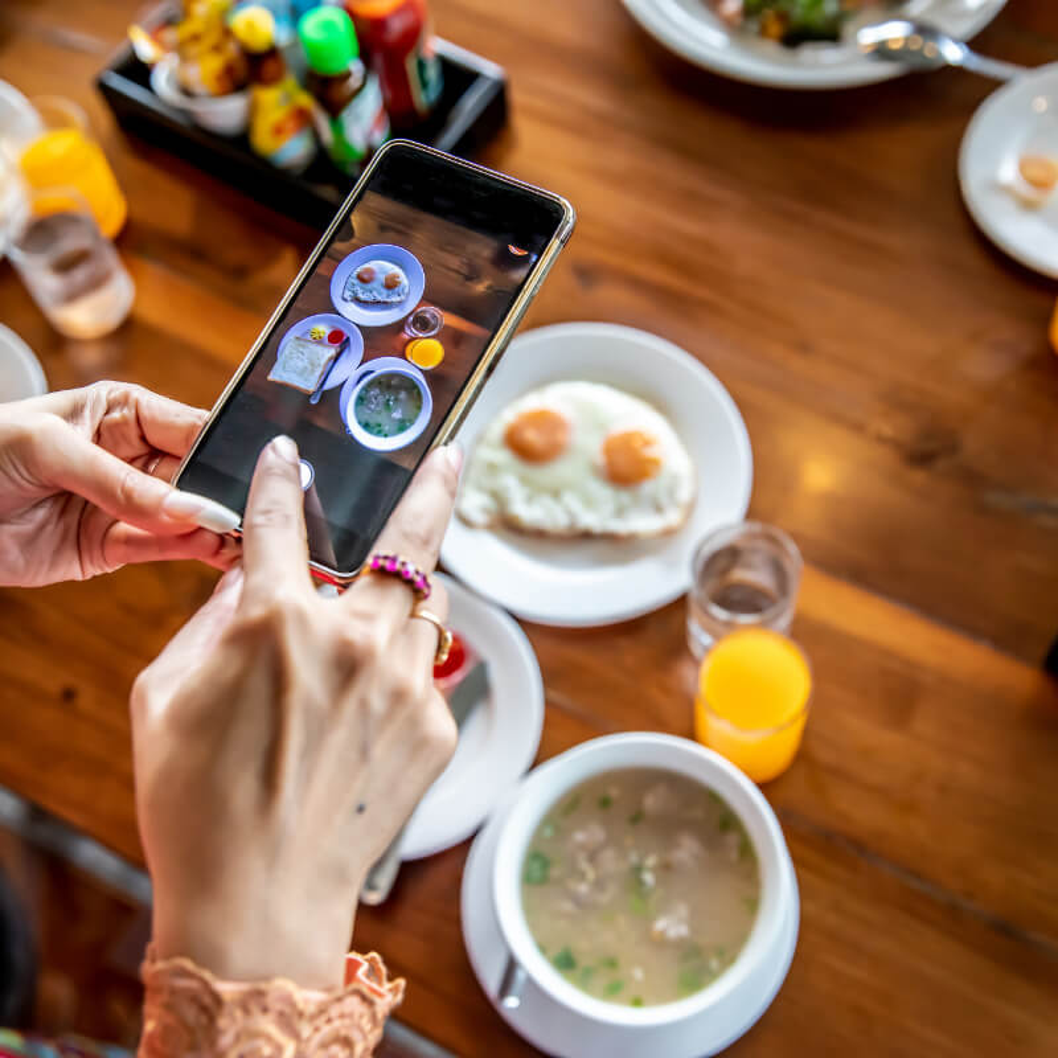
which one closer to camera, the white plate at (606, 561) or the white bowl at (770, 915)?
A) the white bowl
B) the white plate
A
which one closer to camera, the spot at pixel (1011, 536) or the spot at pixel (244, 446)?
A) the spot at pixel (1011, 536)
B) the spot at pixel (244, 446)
B
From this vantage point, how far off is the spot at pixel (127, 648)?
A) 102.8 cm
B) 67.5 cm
A
